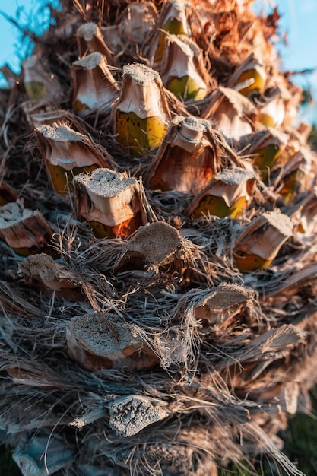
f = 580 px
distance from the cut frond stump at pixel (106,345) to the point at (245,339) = 0.200m
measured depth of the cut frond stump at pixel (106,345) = 0.712m
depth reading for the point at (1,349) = 0.758m
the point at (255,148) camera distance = 0.848m
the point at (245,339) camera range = 0.793m
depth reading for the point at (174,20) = 0.867m
